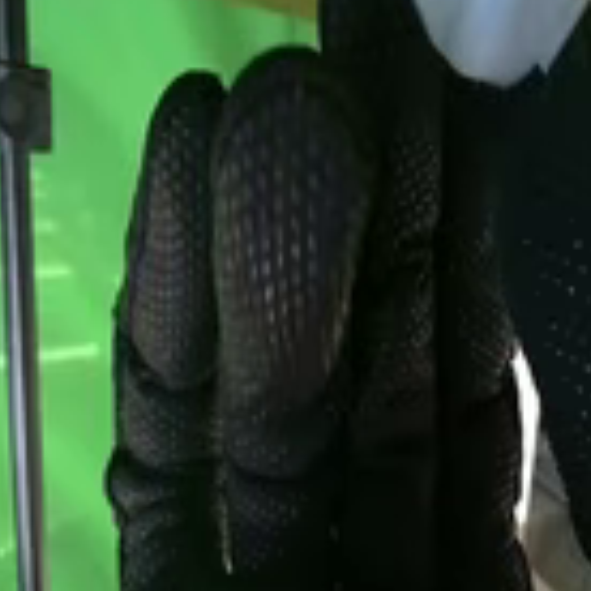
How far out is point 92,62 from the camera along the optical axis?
1.10 meters

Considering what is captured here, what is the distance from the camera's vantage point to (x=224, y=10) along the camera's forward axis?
4.091ft

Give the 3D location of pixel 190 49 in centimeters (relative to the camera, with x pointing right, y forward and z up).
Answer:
(-25.1, 121.0, 33.4)

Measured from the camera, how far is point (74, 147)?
1.11 meters

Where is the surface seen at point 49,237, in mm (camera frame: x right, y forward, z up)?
(-537, 1101, 70)

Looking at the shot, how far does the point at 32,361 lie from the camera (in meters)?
0.35

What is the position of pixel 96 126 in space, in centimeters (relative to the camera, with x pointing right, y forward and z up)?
(-44.2, 112.4, 21.1)

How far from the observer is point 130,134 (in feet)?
3.82

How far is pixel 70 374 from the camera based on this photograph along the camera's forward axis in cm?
116.0

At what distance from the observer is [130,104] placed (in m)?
1.16

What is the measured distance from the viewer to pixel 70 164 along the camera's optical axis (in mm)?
1107

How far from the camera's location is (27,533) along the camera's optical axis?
0.36 m
